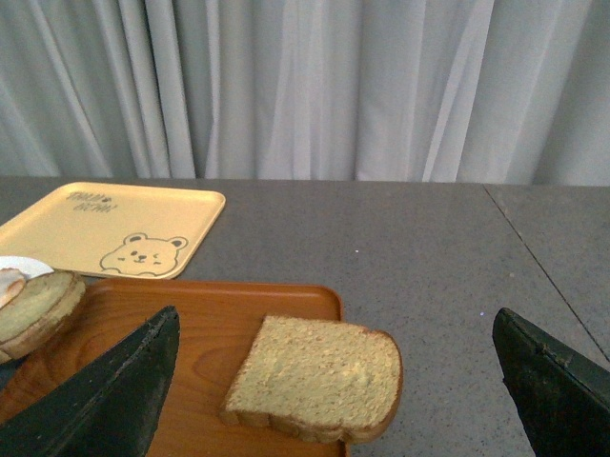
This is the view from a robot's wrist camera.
- Estimate how far from the lens the wooden tray @ (199, 313) is. Use centimeters. A rough figure will do. If it isn't there, say 'none'.
- 42 cm
